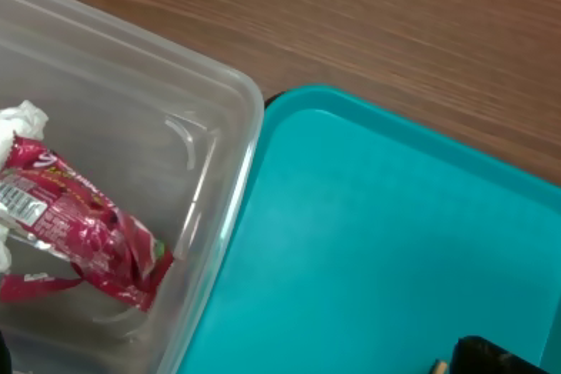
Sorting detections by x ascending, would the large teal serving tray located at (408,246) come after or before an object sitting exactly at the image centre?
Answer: after
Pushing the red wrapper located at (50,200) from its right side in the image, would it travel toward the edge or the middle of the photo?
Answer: the edge
